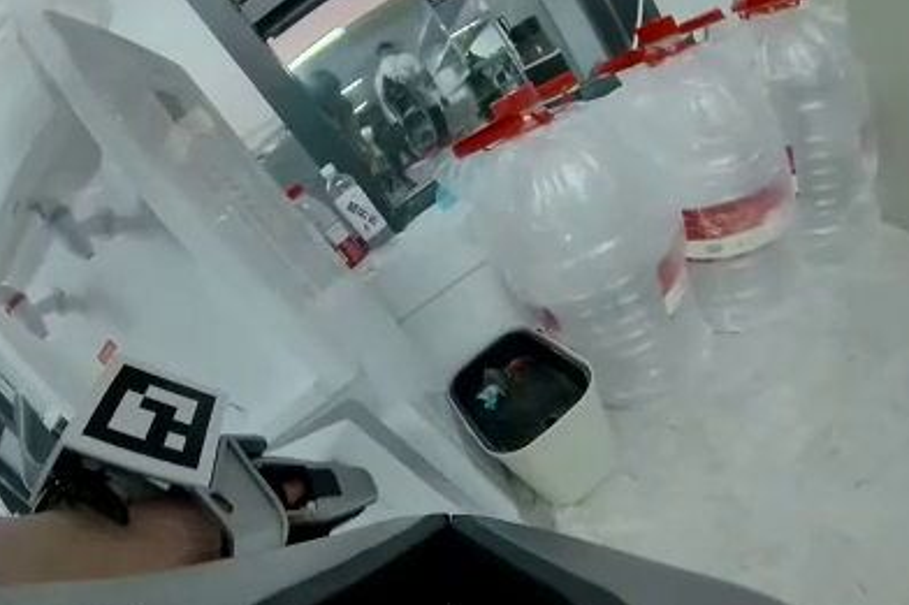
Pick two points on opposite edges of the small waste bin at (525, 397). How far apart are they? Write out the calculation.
Real size ≈ 28.2 cm
Edge pixels: (482, 353), (605, 476)
Apparent size = sqrt((605 - 482)^2 + (476 - 353)^2) = 174 px
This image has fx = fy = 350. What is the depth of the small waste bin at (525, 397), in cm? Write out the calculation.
Distance = focal length * real size / apparent size = 350 * 28.2 / 174 = 56.7 cm
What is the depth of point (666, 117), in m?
0.370
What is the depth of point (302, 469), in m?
0.202
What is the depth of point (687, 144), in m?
0.379
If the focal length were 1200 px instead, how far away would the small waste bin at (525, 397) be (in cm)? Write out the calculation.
Distance = focal length * real size / apparent size = 1200 * 28.2 / 174 = 194.5 cm
